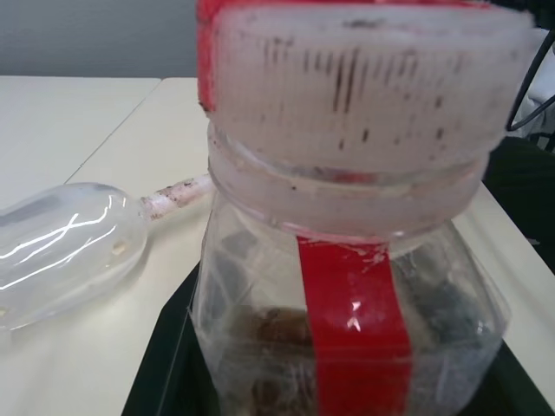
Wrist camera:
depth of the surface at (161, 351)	2.4 inches
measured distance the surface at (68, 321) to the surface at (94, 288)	0.9 inches
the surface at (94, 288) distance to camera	7.9 inches
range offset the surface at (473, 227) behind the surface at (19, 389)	2.3 inches
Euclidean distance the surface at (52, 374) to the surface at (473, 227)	10.4 inches
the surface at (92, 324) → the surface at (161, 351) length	6.6 inches
